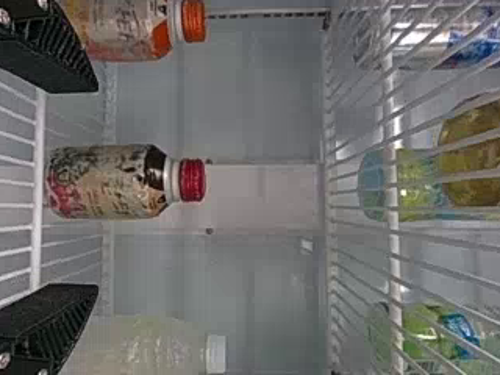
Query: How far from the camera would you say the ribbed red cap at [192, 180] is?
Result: about 28.3 cm
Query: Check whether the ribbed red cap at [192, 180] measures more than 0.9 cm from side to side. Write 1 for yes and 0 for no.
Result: 1
